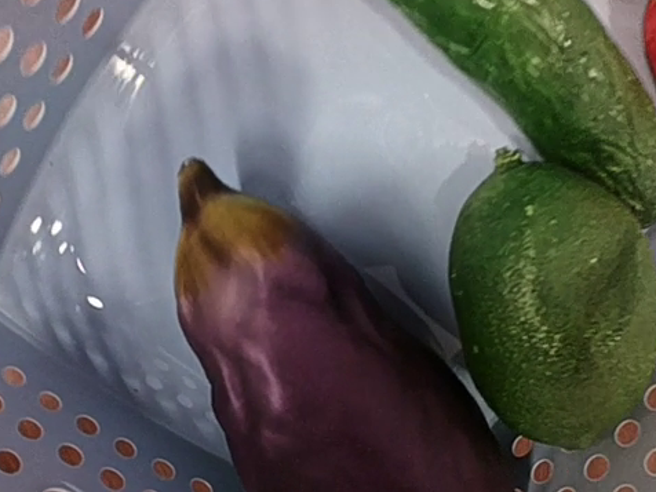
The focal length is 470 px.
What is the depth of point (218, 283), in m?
0.094
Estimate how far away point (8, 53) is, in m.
0.075
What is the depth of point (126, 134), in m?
0.126
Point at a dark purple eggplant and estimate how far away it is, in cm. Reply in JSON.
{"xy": [372, 470], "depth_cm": 10.3}
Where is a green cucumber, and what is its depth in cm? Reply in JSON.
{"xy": [529, 43], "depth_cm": 9.8}
